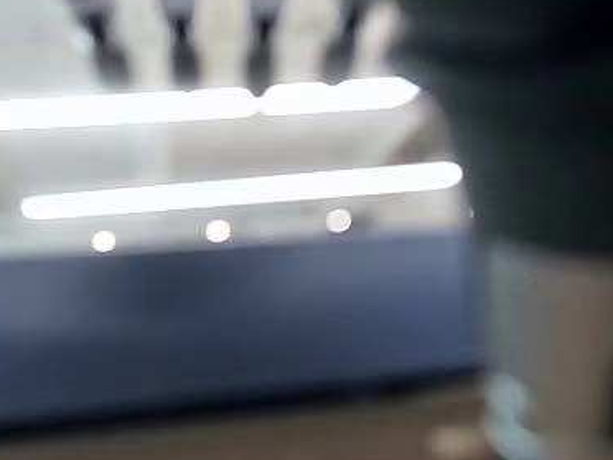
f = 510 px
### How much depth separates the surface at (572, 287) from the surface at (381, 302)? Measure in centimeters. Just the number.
9.7

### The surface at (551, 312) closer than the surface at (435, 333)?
Yes

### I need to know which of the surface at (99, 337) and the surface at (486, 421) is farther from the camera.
surface at (486, 421)

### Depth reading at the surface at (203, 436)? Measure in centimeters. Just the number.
15.2

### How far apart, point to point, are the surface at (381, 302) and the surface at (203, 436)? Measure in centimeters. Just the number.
7.7

